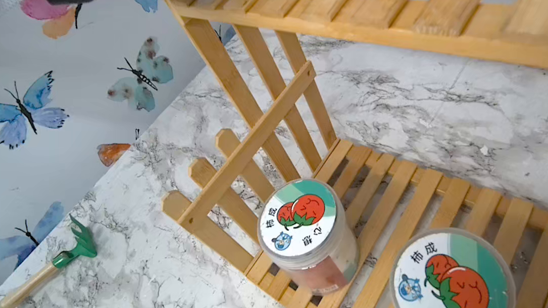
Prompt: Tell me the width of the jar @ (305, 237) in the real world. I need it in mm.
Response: Roughly 77 millimetres.

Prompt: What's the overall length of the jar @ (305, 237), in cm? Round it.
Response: Roughly 11 centimetres.

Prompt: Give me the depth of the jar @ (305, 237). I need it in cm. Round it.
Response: Roughly 30 centimetres.

